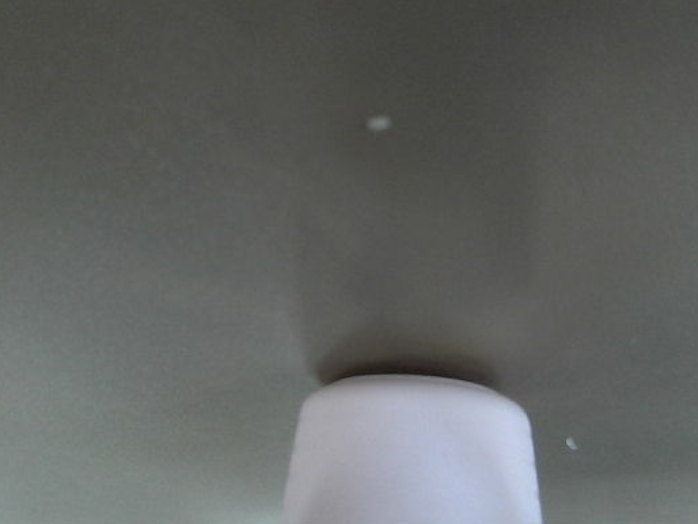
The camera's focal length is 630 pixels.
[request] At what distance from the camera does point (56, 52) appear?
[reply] 7.0 cm, roughly.
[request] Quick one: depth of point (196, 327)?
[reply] Close to 13.6 cm.
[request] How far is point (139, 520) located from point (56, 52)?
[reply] Straight line: 41.7 cm.
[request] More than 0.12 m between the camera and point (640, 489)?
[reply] Yep
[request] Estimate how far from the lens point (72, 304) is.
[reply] About 12.8 cm from the camera.
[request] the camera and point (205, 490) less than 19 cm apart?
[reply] Nope
